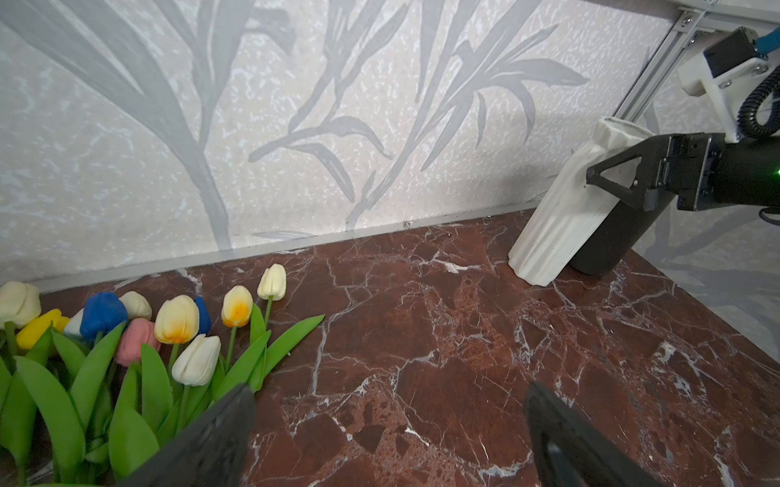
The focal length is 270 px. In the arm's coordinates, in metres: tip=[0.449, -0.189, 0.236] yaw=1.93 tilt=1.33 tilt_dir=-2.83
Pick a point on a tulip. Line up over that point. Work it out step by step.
Tulip: at (139, 333)
Where the gripper would land: below the picture
Gap right in the picture ≈ -0.226 m
Gap up in the picture ≈ 0.122 m
Picture right, in the arm's axes = (cos(yaw), sin(yaw)) = (cos(1.93), sin(1.93)) = (-0.352, 0.936)
Picture up, in the arm's axes = (-sin(yaw), cos(yaw)) = (-0.936, -0.352)
Move = gap right × picture right + gap up × picture up = -0.226 × (-0.352, 0.936) + 0.122 × (-0.936, -0.352) = (-0.035, -0.254) m
New position = tip + move = (0.449, -0.189) + (-0.035, -0.254) = (0.414, -0.443) m
Length of the move = √((-0.035)² + (-0.254)²) = 0.256 m
Already lined up (within 0.02 m)? 0.256 ≥ 0.02, so no
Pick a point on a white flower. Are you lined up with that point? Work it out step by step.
White flower: at (196, 362)
Where the gripper would land: below the picture
Gap right in the picture ≈ -0.153 m
Gap up in the picture ≈ 0.091 m
Picture right, in the arm's axes = (cos(yaw), sin(yaw)) = (cos(1.93), sin(1.93)) = (-0.352, 0.936)
Picture up, in the arm's axes = (-sin(yaw), cos(yaw)) = (-0.936, -0.352)
Move = gap right × picture right + gap up × picture up = -0.153 × (-0.352, 0.936) + 0.091 × (-0.936, -0.352) = (-0.031, -0.175) m
New position = tip + move = (0.449, -0.189) + (-0.031, -0.175) = (0.418, -0.364) m
Length of the move = √((-0.031)² + (-0.175)²) = 0.178 m
Lined up (within 0.02 m)? 0.178 ≥ 0.02, so no
